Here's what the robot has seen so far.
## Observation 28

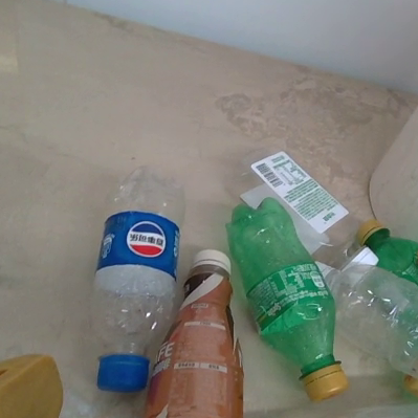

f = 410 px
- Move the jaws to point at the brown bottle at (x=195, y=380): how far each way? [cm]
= 3.5 left and 11.0 down
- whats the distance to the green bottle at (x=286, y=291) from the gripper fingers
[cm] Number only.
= 20.0
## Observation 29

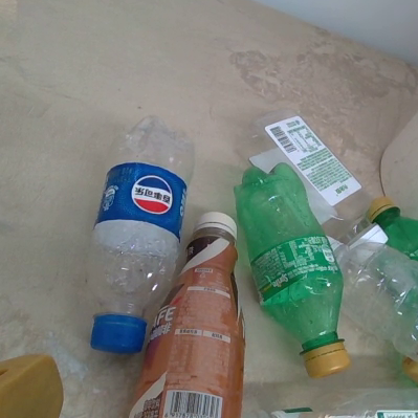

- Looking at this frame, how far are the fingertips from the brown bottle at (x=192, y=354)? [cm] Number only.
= 13.0
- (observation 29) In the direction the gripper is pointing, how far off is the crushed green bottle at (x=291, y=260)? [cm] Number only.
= 16.9
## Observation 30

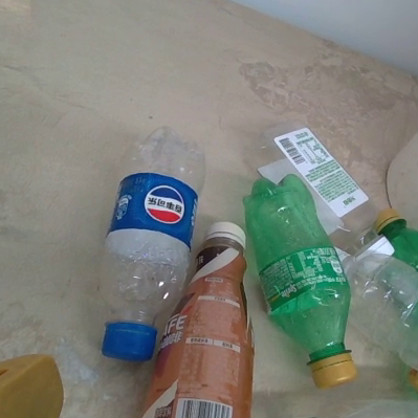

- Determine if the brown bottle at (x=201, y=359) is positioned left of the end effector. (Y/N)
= Y
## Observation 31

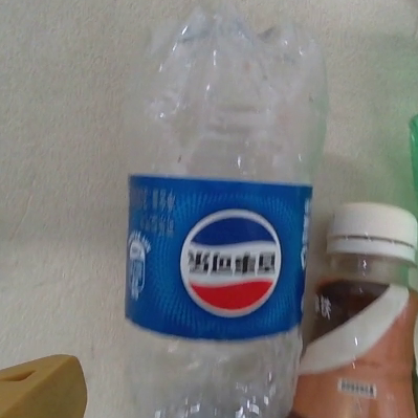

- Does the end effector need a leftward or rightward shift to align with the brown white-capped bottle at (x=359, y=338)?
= right
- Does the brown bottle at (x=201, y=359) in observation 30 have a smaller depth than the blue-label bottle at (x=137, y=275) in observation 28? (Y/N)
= Y
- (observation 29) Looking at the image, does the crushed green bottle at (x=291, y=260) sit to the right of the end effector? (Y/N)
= Y
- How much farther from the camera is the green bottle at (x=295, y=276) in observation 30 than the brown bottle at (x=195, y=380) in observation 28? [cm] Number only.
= 5.3
